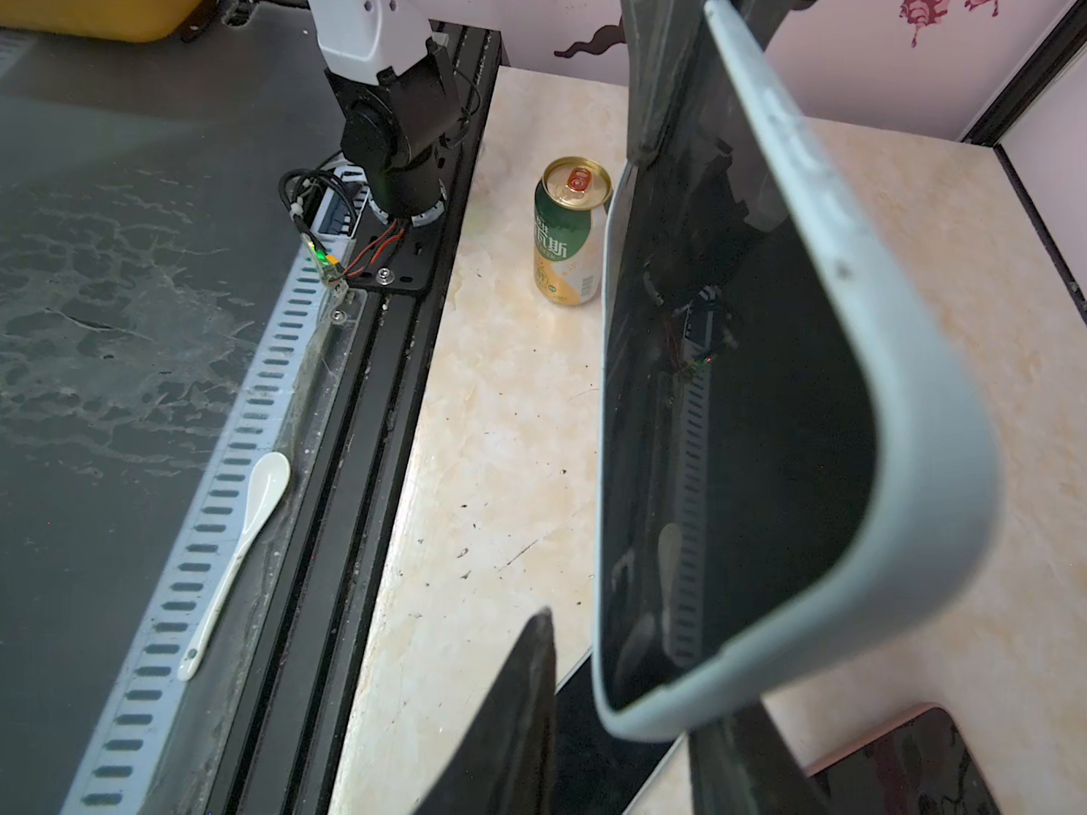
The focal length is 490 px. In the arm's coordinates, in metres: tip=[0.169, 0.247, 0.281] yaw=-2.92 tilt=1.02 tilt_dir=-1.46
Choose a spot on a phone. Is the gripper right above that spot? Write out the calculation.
Phone: at (907, 770)
Spot straight below the gripper: (610, 634)
Error right in the image ≈ 0.242 m
Error up in the image ≈ -0.057 m
Image right, in the arm's axes = (cos(yaw), sin(yaw)) = (cos(-2.92), sin(-2.92)) = (-0.976, -0.220)
Image up, in the arm's axes = (-sin(yaw), cos(yaw)) = (0.220, -0.976)
Move = error right × image right + error up × image up = 0.242 × (-0.976, -0.220) + (-0.057) × (0.220, -0.976) = (-0.249, 0.002) m
Goal = tip + move = (0.169, 0.247) + (-0.249, 0.002) = (-0.080, 0.249) m
Distance to move = √((-0.249)² + 0.002²) = 0.249 m
Lined up (within 0.02 m)? 0.249 ≥ 0.02, so no
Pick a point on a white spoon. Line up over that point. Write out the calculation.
White spoon: at (268, 481)
Spot straight below the gripper: (610, 634)
Error right in the image ≈ -0.190 m
Error up in the image ≈ 0.100 m
Image right, in the arm's axes = (cos(yaw), sin(yaw)) = (cos(-2.92), sin(-2.92)) = (-0.976, -0.220)
Image up, in the arm's axes = (-sin(yaw), cos(yaw)) = (0.220, -0.976)
Move = error right × image right + error up × image up = -0.190 × (-0.976, -0.220) + 0.100 × (0.220, -0.976) = (0.207, -0.056) m
Goal = tip + move = (0.169, 0.247) + (0.207, -0.056) = (0.376, 0.191) m
Distance to move = √(0.207² + (-0.056)²) = 0.214 m
Lined up to begin with (within 0.02 m)? 0.214 ≥ 0.02, so no
